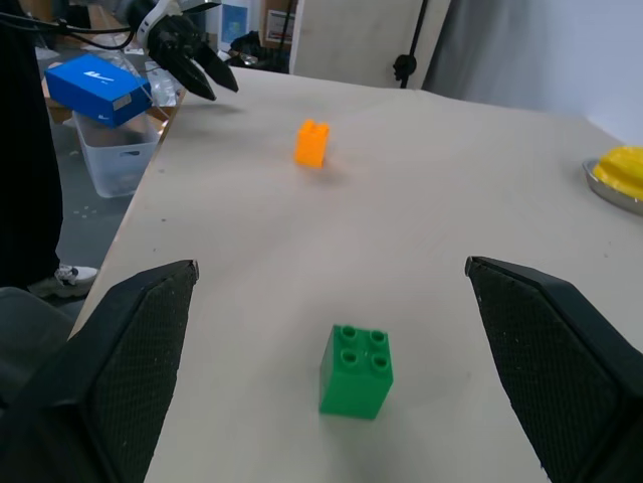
Judging from the image, the orange-yellow cube located at (313,135) is about 4.7cm long.
The real width of the orange-yellow cube located at (313,135) is roughly 3.0cm.
The green cube located at (356,374) lies at roughly 19.5cm from the camera.
